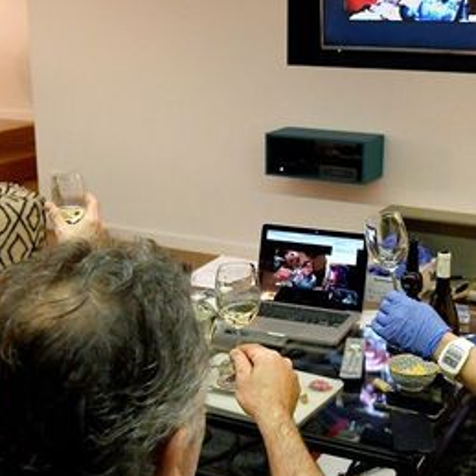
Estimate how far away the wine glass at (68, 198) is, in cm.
214.8
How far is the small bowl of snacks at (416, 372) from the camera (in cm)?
204.3
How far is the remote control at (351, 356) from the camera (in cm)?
215.3
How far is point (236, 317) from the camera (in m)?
1.962
